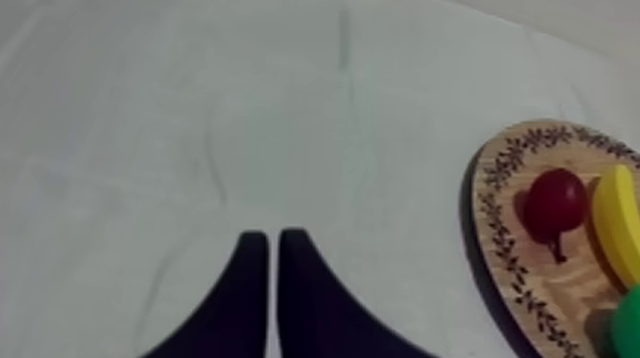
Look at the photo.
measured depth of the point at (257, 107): 0.427 m.
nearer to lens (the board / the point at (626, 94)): The board.
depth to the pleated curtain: Not found.
